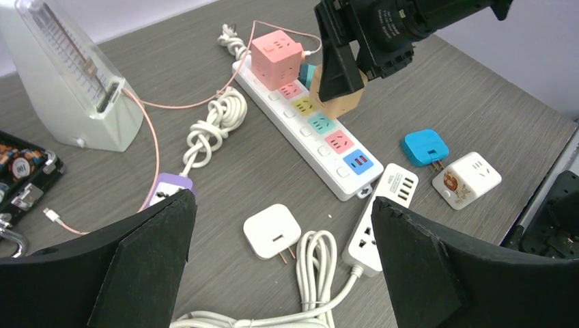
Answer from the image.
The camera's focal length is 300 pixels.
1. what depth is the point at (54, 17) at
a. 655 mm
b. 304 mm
b
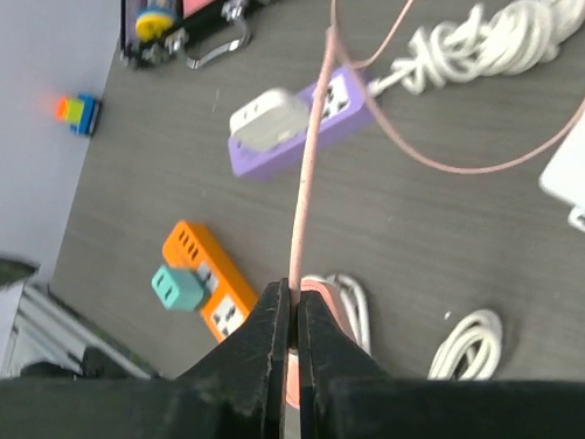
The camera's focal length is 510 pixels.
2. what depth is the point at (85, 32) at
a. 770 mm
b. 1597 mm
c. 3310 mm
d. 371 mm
a
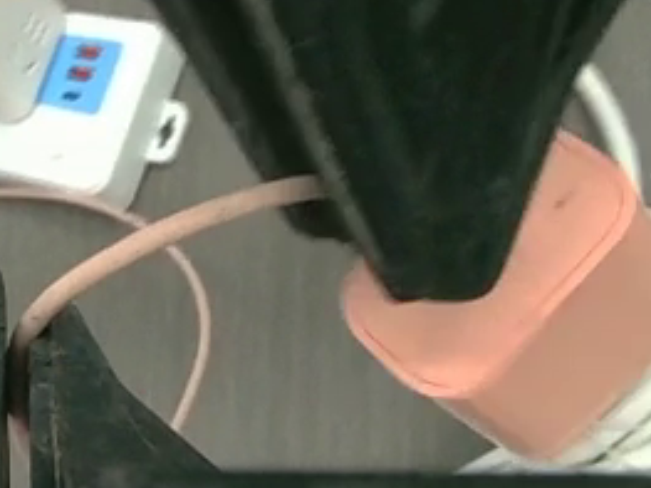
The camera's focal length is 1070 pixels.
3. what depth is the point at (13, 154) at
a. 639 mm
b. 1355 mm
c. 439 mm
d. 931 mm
c
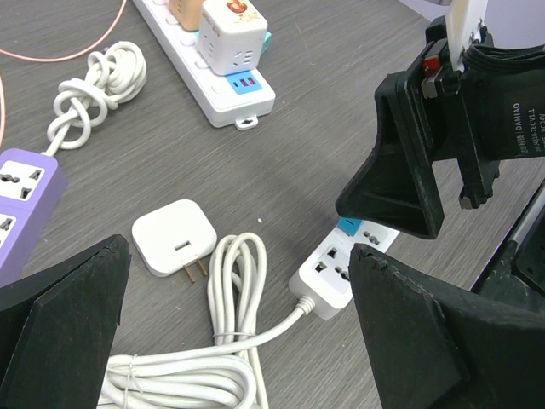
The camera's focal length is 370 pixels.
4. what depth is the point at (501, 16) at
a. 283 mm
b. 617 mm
b
